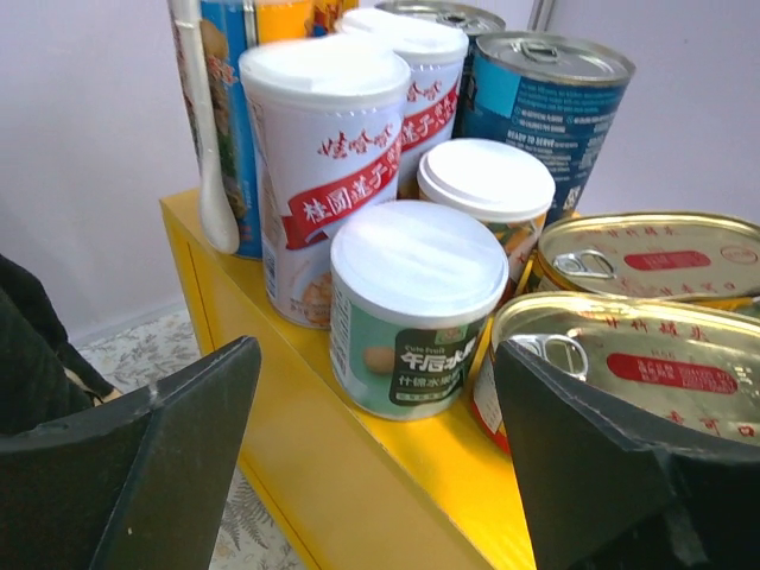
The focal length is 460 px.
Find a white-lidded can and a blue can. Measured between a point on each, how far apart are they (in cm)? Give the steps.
White-lidded can: at (325, 97), depth ≈ 15.8 cm
Blue can: at (544, 92), depth ≈ 22.6 cm
Difference in the image plane ≈ 10.5 cm
Depth difference = 22.6 - 15.8 = 6.8 cm
Straight-line distance = √(difference in the image plane² + depth difference²) = √(10.5² + 6.8²) = 12.5 cm
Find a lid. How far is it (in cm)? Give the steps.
Location: (418, 264)
Opposite edges: (333, 264), (507, 264)
Apparent size = 507 - 333 = 174 px
Physical size ≈ 6.6 cm
Depth = focal length · physical size / apparent size = 460 · 6.6 / 174 = 17.4 cm
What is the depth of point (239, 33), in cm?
18.9
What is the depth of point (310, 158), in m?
0.171
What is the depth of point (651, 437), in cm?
7.3
